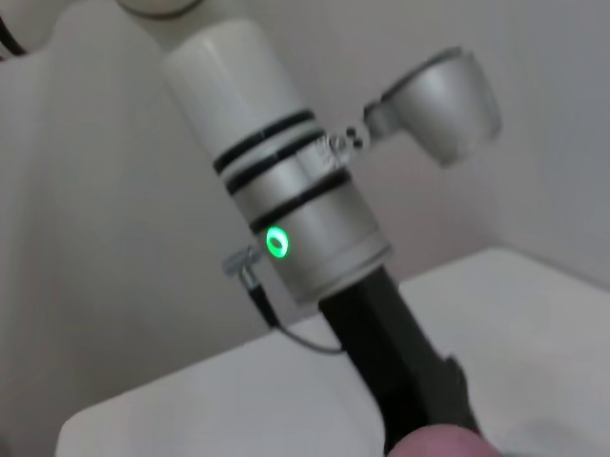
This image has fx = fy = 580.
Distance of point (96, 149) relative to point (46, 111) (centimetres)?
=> 10.3 centimetres
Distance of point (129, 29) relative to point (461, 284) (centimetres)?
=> 66.8 centimetres
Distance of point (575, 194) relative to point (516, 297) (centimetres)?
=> 12.3 centimetres
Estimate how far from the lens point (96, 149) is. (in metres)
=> 1.048 metres
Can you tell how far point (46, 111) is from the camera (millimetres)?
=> 1021 millimetres
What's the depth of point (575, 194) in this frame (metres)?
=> 0.599 metres
